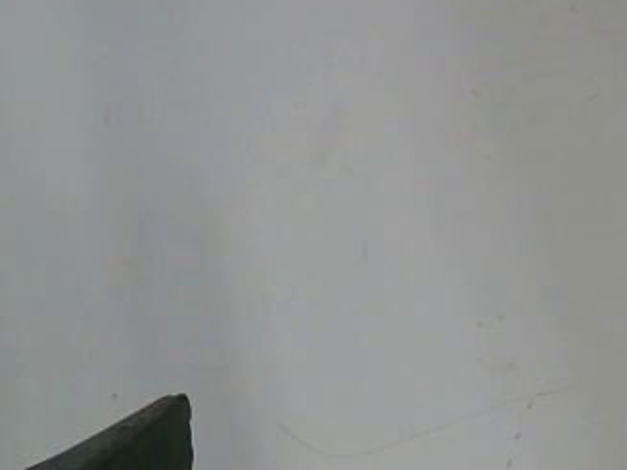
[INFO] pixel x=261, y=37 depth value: 18.7 inches
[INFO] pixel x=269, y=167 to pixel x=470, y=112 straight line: 4.8 inches
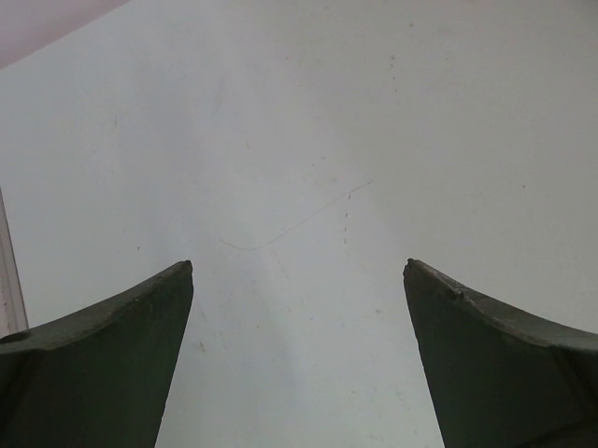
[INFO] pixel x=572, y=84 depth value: 14.1 inches
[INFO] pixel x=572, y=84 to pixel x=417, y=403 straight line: 13.4 inches
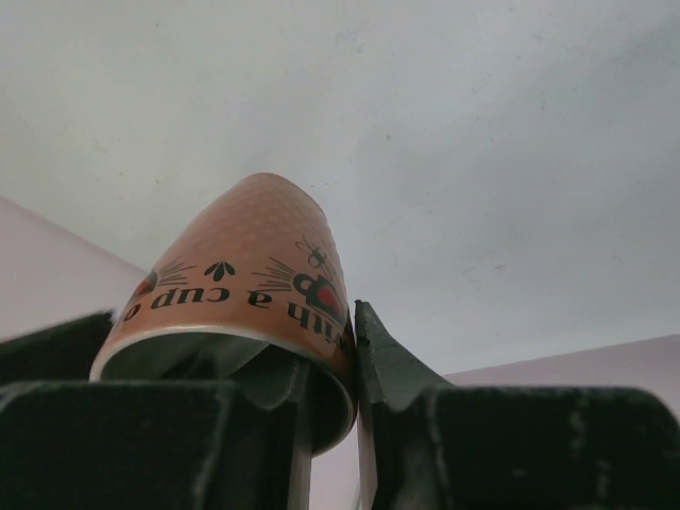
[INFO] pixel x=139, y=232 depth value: 22.2 inches
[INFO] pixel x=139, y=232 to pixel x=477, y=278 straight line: 17.4 inches
